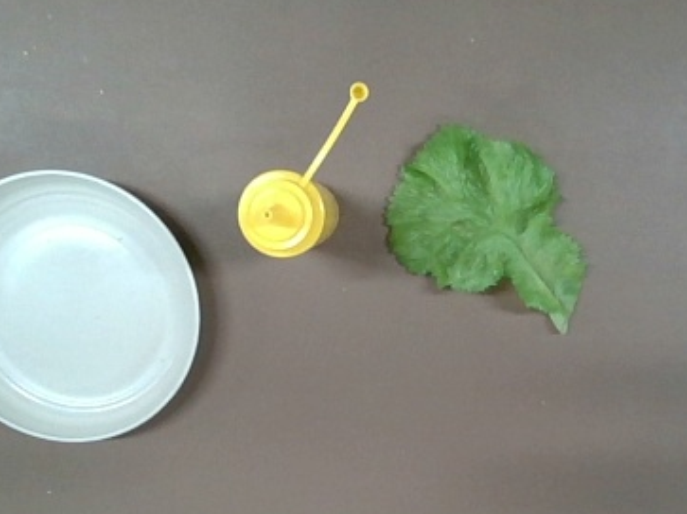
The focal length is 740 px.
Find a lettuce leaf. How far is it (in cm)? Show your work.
Pixel: (475, 197)
Edge pixels: (398, 185), (581, 253)
Span in pixels = √((581 − 398)² + (253 − 185)²) = 195 px
Real span ≈ 14.2 cm
Distance = focal length × real span / span in pixels = 740 × 14.2 / 195 = 53.9 cm
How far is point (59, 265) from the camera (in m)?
0.54
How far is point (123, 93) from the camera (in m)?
0.52
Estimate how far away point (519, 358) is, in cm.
55.8
